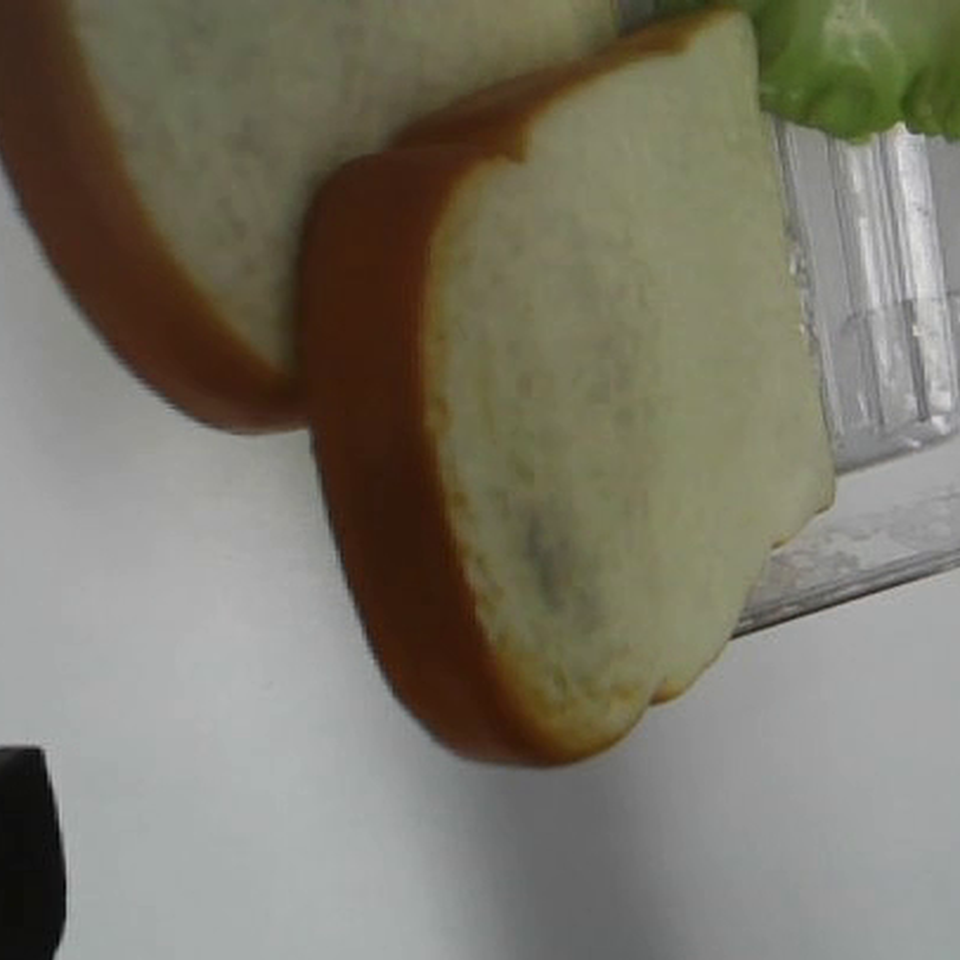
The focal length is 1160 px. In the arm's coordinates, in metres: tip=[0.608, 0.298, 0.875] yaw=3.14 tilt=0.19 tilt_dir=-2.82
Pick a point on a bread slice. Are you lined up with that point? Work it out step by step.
Bread slice: pixel (559, 360)
Spot straight below the gripper: (477, 679)
Offset right in the picture ≈ 0.015 m
Offset up in the picture ≈ 0.039 m
Picture right, in the arm's axes = (cos(yaw), sin(yaw)) = (cos(3.14), sin(3.14)) = (-1.000, 0.002)
Picture up, in the arm's axes = (-sin(yaw), cos(yaw)) = (-0.002, -1.000)
Move = offset right × picture right + offset up × picture up = 0.015 × (-1.000, 0.002) + 0.039 × (-0.002, -1.000) = (-0.015, -0.039) m
Target = tip + move = (0.608, 0.298) + (-0.015, -0.039) = (0.593, 0.259) m
Distance to move = √((-0.015)² + (-0.039)²) = 0.042 m
Lined up (within 0.02 m)? 0.042 ≥ 0.02, so no
